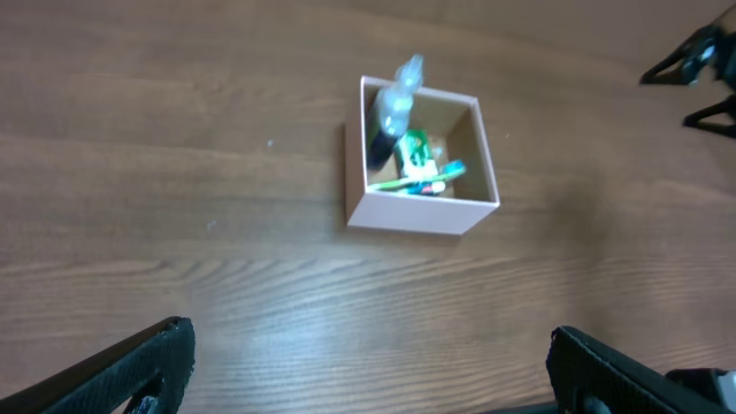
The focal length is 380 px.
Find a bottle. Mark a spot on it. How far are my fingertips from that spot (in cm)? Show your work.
Where the fingertips would meet: pixel (365, 340), depth ≈ 9.5 cm
Bottle: pixel (386, 127), depth ≈ 50.4 cm
Forward = object depth - fingertip depth = 50.4 - 9.5 = 40.9 cm
Right of the fingertips ≈ 2.4 cm
Down from the fingertips ≈ -14.3 cm
Straight-line distance = sqrt(forward^2 + right^2 + down^2) = sqrt(40.9^2 + 2.4^2 + (-14.3)^2) = 43.4 cm
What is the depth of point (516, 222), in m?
0.62
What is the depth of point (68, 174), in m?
0.45
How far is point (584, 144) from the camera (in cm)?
76.6
